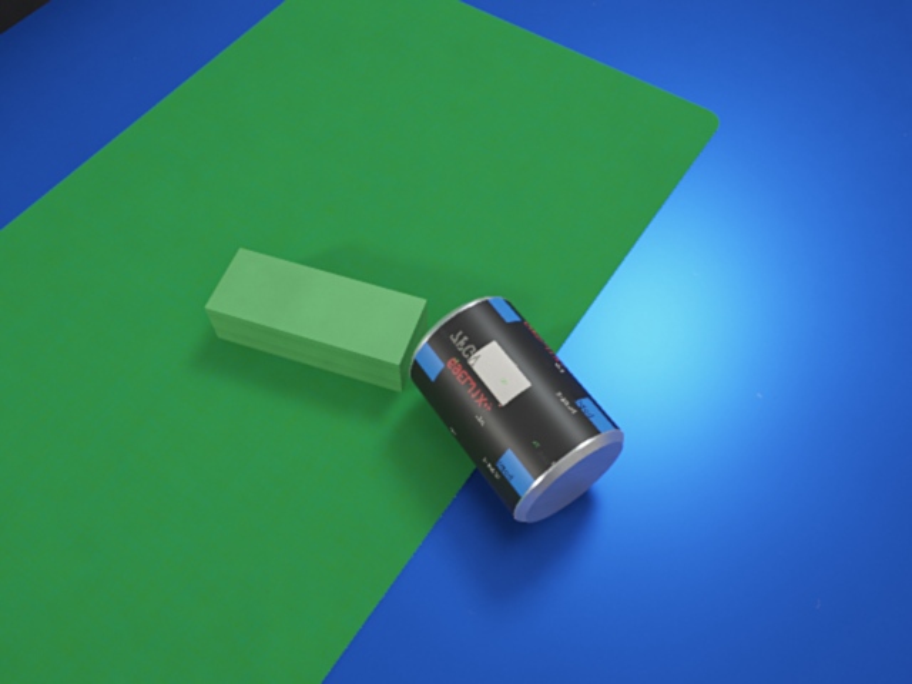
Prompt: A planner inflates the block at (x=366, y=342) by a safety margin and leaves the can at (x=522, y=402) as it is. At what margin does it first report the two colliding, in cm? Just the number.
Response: 0.8

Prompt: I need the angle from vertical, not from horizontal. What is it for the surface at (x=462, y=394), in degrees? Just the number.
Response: 43

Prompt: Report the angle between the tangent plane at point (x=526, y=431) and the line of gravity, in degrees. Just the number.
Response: 66

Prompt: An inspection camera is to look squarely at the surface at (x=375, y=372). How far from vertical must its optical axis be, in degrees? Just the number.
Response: 90

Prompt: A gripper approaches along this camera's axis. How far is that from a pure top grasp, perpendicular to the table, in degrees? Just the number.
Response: 31

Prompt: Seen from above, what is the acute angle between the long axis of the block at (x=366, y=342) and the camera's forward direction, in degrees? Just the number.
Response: 72

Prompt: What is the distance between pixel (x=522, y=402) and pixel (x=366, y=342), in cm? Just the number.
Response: 11.2

